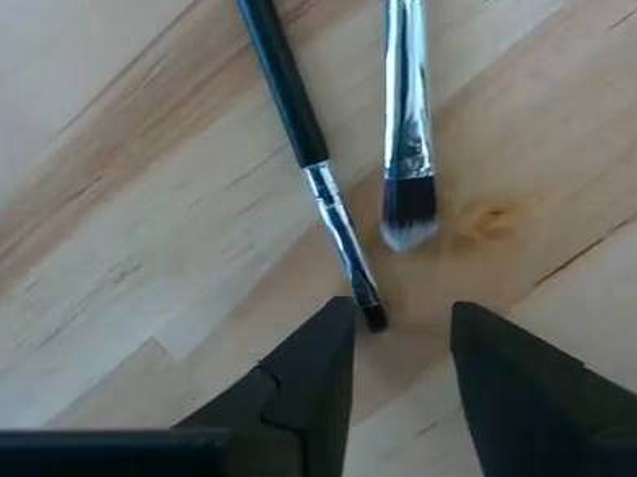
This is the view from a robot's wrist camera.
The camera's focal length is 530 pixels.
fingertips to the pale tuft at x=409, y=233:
0.02 meters.
